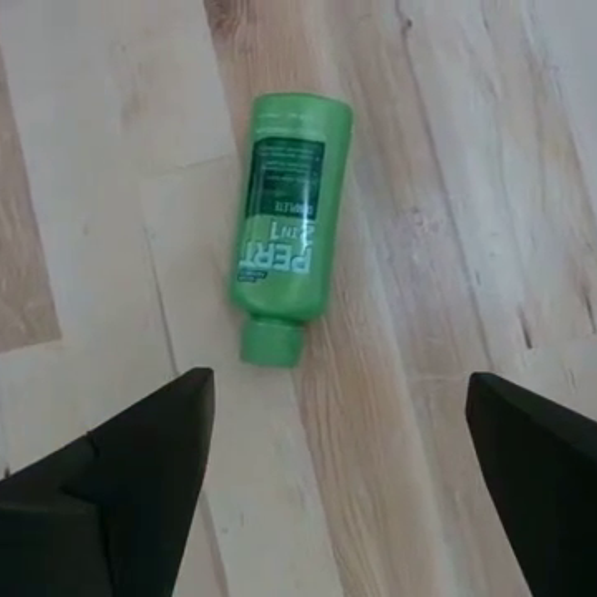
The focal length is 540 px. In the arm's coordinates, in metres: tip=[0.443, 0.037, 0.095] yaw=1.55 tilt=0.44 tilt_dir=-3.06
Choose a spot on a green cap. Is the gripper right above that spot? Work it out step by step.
Green cap: at (274, 339)
Spot straight below the gripper: (332, 370)
Gap right in the image: about -0.021 m
Gap up in the image: about 0.013 m
Image right, in the arm's axes = (cos(yaw), sin(yaw)) = (cos(1.55), sin(1.55)) = (0.021, 1.000)
Image up, in the arm's axes = (-sin(yaw), cos(yaw)) = (-1.000, 0.021)
Move = gap right * image right + gap up * image up = -0.021 * (0.021, 1.000) + 0.013 * (-1.000, 0.021) = (-0.013, -0.021) m
New position = tip + move = (0.443, 0.037) + (-0.013, -0.021) = (0.430, 0.016) m
Length of the move = sqrt((-0.013)^2 + (-0.021)^2) = 0.025 m
Lined up (within 0.02 m)? 0.025 >= 0.02, so no
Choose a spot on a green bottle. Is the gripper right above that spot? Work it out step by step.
Green bottle: at (302, 123)
Spot straight below the gripper: (332, 370)
Gap right in the image: about -0.011 m
Gap up in the image: about 0.089 m
Image right, in the arm's axes = (cos(yaw), sin(yaw)) = (cos(1.55), sin(1.55)) = (0.021, 1.000)
Image up, in the arm's axes = (-sin(yaw), cos(yaw)) = (-1.000, 0.021)
Move = gap right * image right + gap up * image up = -0.011 * (0.021, 1.000) + 0.089 * (-1.000, 0.021) = (-0.089, -0.009) m
New position = tip + move = (0.443, 0.037) + (-0.089, -0.009) = (0.354, 0.028) m
Length of the move = sqrt((-0.089)^2 + (-0.009)^2) = 0.089 m
Lined up (within 0.02 m)? 0.089 >= 0.02, so no
